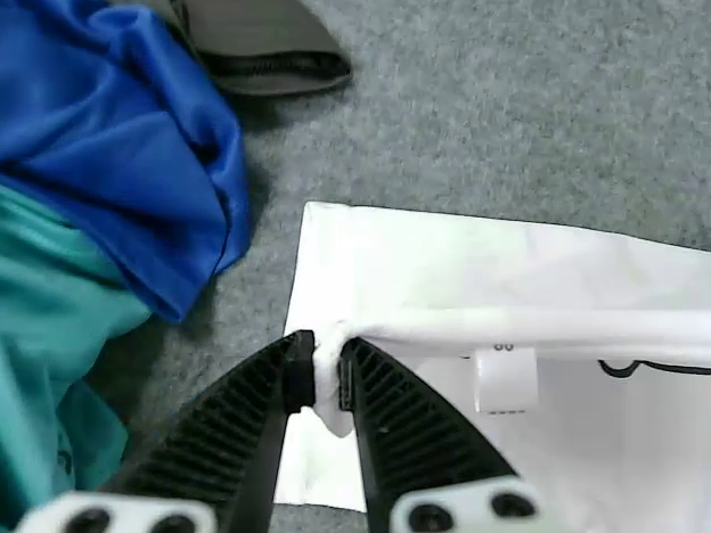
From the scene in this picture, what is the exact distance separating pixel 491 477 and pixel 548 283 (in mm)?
173

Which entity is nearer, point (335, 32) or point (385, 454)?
point (385, 454)

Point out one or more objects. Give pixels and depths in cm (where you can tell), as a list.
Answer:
- dark shirt [253, 40]: 23.3 cm
- teal shirt [47, 336]
- blue shirt [128, 142]: 19.3 cm
- small label [505, 375]: 14.1 cm

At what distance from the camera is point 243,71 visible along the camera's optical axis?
0.757 feet

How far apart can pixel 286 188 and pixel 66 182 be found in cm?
9.1

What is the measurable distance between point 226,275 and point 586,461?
0.17m

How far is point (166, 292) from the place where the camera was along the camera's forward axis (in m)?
0.21

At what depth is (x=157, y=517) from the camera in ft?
0.23

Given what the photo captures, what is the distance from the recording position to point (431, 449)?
89mm

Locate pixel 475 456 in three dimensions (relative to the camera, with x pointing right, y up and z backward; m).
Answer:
(0.020, -0.031, -0.087)

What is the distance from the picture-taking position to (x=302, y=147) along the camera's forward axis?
0.24m

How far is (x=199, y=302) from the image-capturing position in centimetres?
23.0

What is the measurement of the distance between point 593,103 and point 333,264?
0.487 feet

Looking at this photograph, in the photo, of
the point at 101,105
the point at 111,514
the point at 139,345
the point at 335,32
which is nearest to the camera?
the point at 111,514

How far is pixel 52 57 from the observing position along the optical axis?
189 mm

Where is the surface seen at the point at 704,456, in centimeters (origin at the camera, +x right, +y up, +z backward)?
(14.9, -8.1, -22.6)

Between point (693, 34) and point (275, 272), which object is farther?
point (693, 34)

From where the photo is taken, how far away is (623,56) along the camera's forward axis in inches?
10.21
